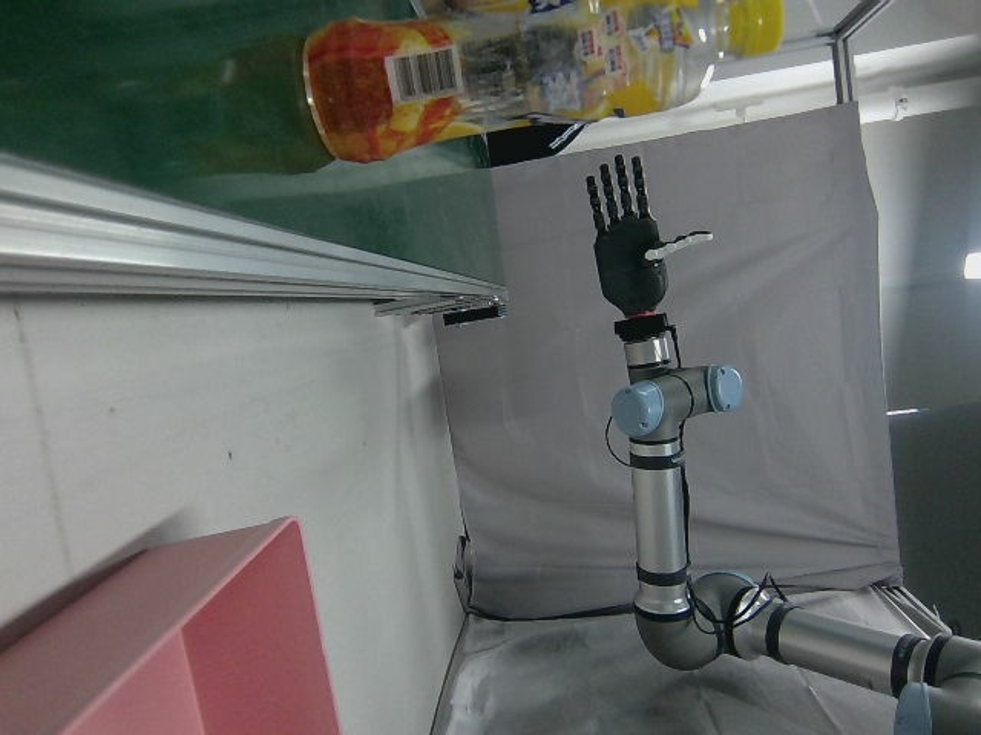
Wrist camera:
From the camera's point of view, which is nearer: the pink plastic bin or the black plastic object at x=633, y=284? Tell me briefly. Looks like the pink plastic bin.
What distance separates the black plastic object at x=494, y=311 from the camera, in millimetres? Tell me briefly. Depth: 1275mm.
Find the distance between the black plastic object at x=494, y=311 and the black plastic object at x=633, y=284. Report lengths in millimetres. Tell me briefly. approx 261mm
